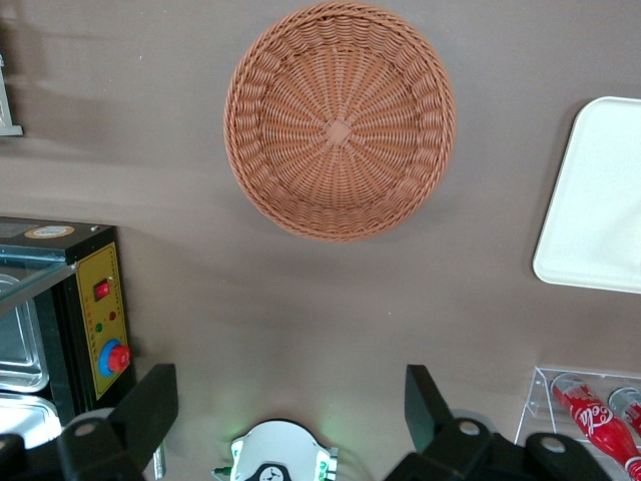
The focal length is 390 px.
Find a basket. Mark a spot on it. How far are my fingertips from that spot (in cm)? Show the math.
Where the fingertips would meet: at (294, 370), depth ≈ 16.3 cm
Basket: at (339, 109), depth ≈ 52.7 cm
Ahead = object depth - fingertip depth = 52.7 - 16.3 = 36.4 cm
Right of the fingertips ≈ 3.4 cm
Down from the fingertips ≈ -23.7 cm
Distance = sqrt(ahead^2 + right^2 + down^2) = sqrt(36.4^2 + 3.4^2 + (-23.7)^2) = 43.6 cm
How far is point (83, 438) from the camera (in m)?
0.101
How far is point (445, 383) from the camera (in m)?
0.670
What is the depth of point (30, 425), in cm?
61.9
